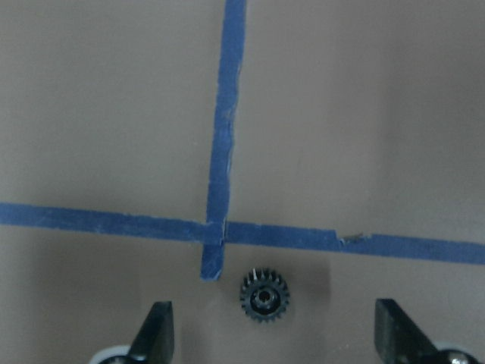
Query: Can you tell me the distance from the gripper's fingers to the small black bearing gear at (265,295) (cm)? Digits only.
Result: 0.7
